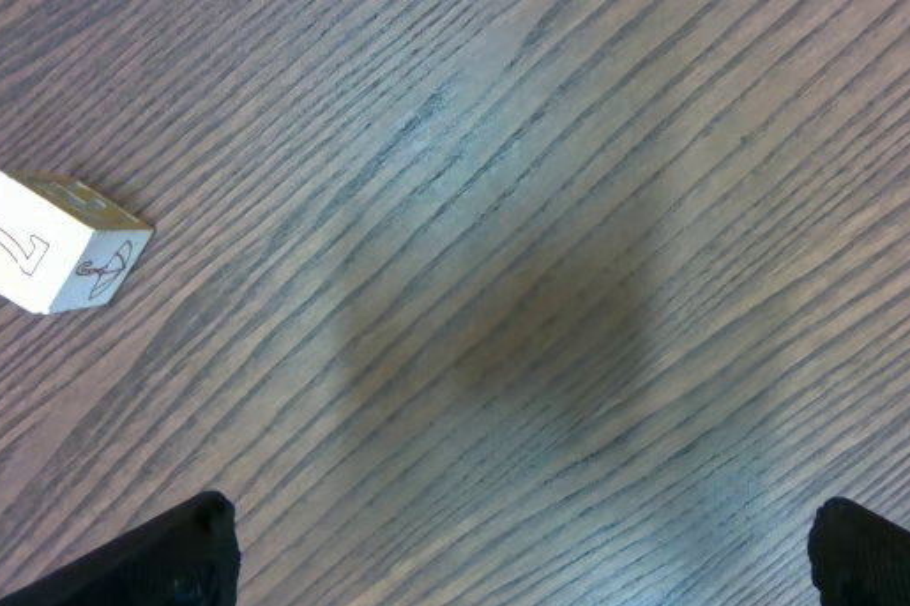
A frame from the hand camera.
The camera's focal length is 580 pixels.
Before approaching the block, the arm must first move 5.3 inches left and 0.9 inches up.
Moving straight along its axis, the tool tip reaches the level of the block after 3.2 inches.
